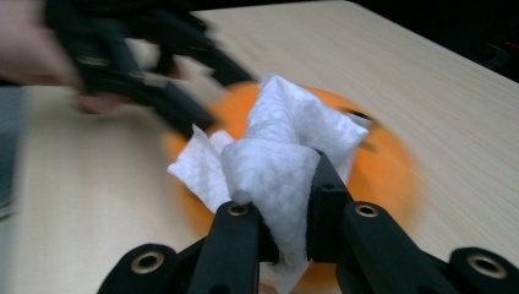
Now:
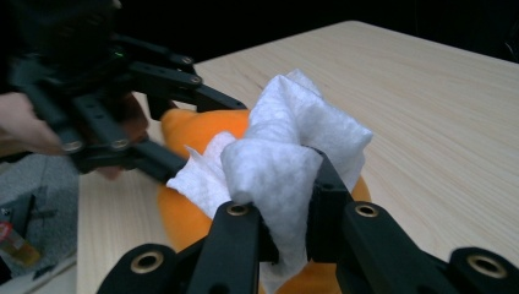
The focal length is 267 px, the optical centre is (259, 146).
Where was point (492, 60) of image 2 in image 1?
[474, 65]
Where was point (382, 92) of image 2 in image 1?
[373, 78]
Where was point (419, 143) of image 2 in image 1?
[405, 134]
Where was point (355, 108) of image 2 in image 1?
[346, 90]
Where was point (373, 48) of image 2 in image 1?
[367, 33]
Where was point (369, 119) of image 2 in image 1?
[358, 103]
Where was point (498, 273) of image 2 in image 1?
on the gripper
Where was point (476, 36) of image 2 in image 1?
[450, 42]
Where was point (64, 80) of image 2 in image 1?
moved
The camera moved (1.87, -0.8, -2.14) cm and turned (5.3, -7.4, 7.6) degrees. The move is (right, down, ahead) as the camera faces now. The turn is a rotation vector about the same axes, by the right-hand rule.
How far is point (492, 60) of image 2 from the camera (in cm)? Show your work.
Same point in image 1: (474, 65)
Lens distortion: small
Corrected for the turn = (474, 65) rotated by (-5.3, 7.4, -7.6) degrees = (517, 51)
Disparity in x = 517 − 492 = 25 px
Pixels from centre = 517 − 259 = 258 px
Depth = (focal length × move right − pixels from centre × move ahead) / disparity = (267 × 1.87 − 258 × (-2.14)) / 25 = (499.29 − (-552.12)) / 25 = 1051.41 / 25 = 42.1 cm
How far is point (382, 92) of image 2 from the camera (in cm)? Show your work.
Same point in image 1: (373, 78)
Lens distortion: small
Corrected for the turn = (373, 78) rotated by (-5.3, 7.4, -7.6) degrees = (404, 83)
Disparity in x = 404 − 382 = 22 px
Pixels from centre = 404 − 259 = 145 px
Depth = (focal length × move right − pixels from centre × move ahead) / disparity = (267 × 1.87 − 145 × (-2.14)) / 22 = (499.29 − (-310.3)) / 22 = 809.59 / 22 = 36.8 cm
